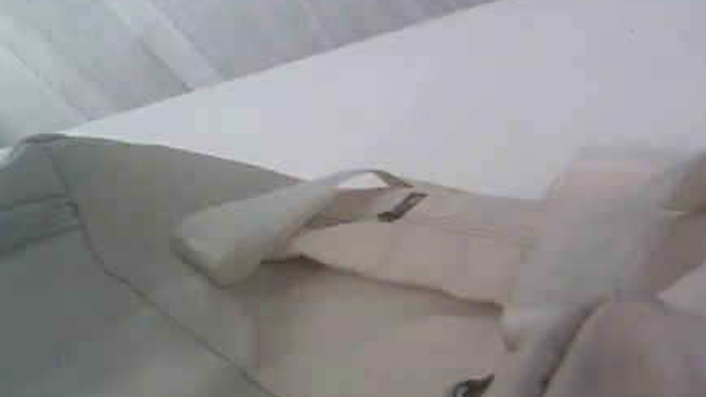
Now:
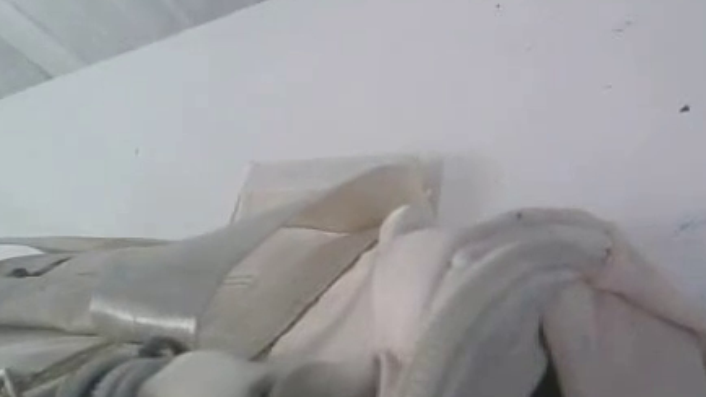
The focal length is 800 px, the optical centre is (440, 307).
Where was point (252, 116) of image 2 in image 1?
[396, 116]
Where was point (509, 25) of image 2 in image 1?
[644, 43]
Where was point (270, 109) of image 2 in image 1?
[414, 111]
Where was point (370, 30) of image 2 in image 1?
[510, 47]
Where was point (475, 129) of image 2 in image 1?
[609, 127]
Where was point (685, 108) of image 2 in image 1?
out of view
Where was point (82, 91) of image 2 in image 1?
[235, 96]
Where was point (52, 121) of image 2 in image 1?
[206, 119]
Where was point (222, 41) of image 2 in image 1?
[369, 56]
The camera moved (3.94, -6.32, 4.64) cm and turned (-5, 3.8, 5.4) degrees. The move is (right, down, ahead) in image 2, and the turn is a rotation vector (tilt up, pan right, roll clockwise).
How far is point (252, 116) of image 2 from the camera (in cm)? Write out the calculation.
Match in image 1: (396, 116)
Lens distortion: small
With the camera's turn undone = (396, 116) rotated by (5, -3.8, -5.4) degrees = (319, 47)
Shift in y = 47 - 116 = -69 px
Pixels from centre = 47 - 307 = -260 px
Depth = (focal length * move down - pixels from centre * move ahead) / shift = (800 * (-6.32) - (-260) * 4.64) / (-69) = (-5056 - (-1206.4)) / (-69) = -3849.6 / (-69) = 55.8 cm
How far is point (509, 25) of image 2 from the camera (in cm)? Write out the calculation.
Match in image 1: (644, 43)
Lens distortion: small
With the camera's turn undone = (644, 43) rotated by (5, -3.8, -5.4) degrees = (565, -49)
Shift in y = -49 - 25 = -74 px
Pixels from centre = -49 - 307 = -356 px
Depth = (focal length * move down - pixels from centre * move ahead) / shift = (800 * (-6.32) - (-356) * 4.64) / (-74) = (-5056 - (-1651.84)) / (-74) = -3404.16 / (-74) = 46.0 cm
